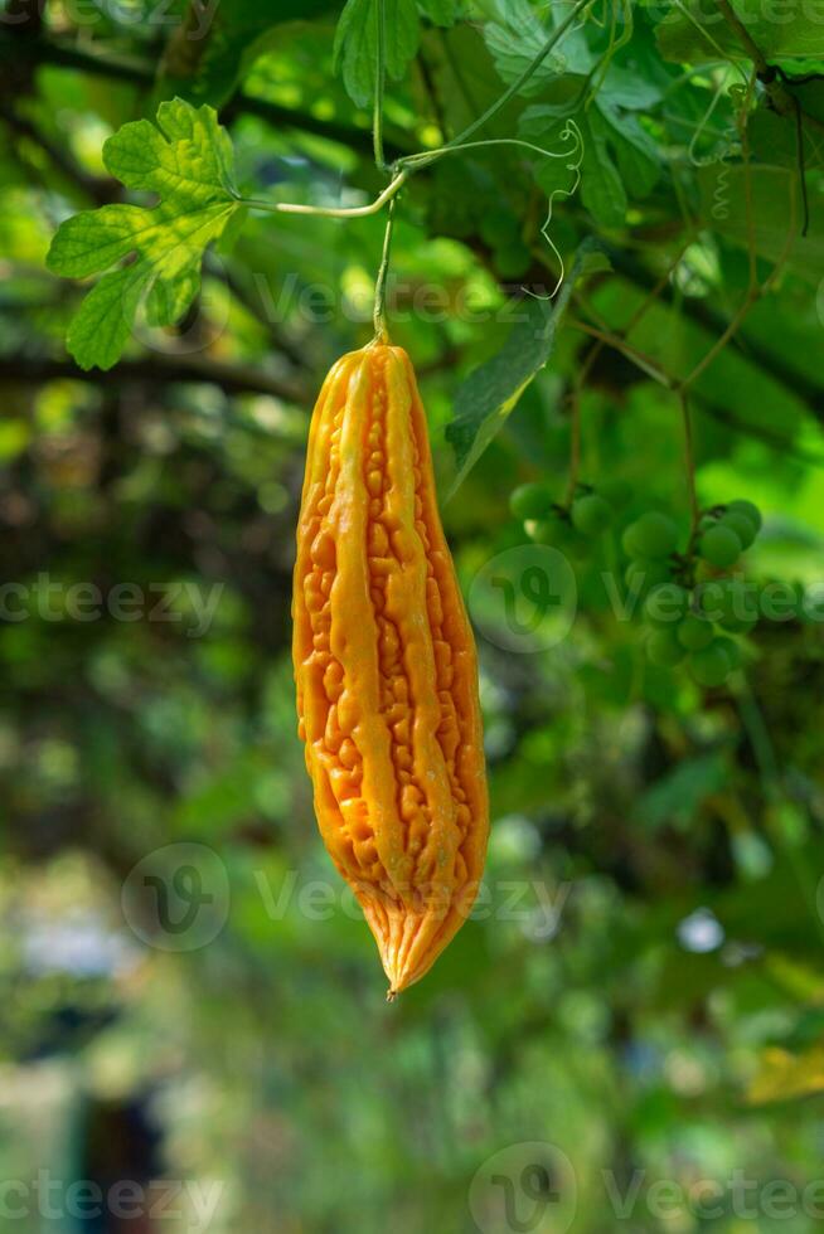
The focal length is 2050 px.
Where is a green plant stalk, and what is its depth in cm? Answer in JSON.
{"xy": [383, 280], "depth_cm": 49.4}
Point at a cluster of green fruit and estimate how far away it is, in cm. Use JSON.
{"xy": [662, 571], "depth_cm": 63.6}
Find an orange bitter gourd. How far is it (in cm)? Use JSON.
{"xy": [388, 665], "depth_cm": 48.6}
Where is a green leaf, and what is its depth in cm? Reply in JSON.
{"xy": [148, 232], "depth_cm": 53.0}
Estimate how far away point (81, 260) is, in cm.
52.9
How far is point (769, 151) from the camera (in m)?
0.574
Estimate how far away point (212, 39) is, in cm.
67.4
